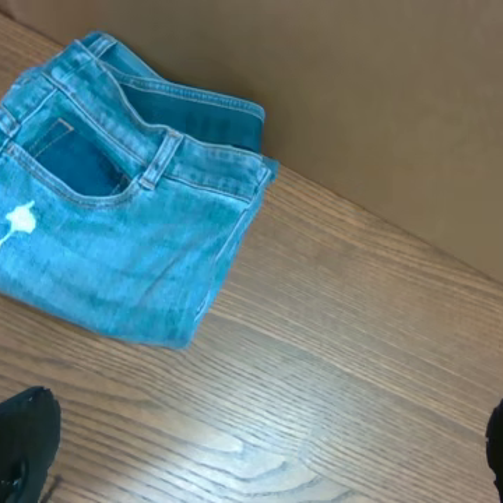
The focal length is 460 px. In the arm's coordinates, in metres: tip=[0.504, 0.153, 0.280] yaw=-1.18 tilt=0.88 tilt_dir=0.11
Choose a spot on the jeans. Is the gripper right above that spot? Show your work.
Jeans: at (87, 207)
Where the gripper would land: (155, 427)
Offset right in the picture ≈ -0.070 m
Offset up in the picture ≈ 0.153 m
Picture right, in the arm's axes = (cos(yaw), sin(yaw)) = (cos(-1.18), sin(-1.18)) = (0.381, -0.925)
Picture up, in the arm's axes = (-sin(yaw), cos(yaw)) = (0.925, 0.381)
Move = offset right · picture right + offset up · picture up = -0.070 · (0.381, -0.925) + 0.153 · (0.925, 0.381) = (0.115, 0.123) m
New position = tip + move = (0.504, 0.153) + (0.115, 0.123) = (0.619, 0.276) m
Length of the move = √(0.115² + 0.123²) = 0.168 m
Lined up (within 0.02 m)? 0.168 ≥ 0.02, so no
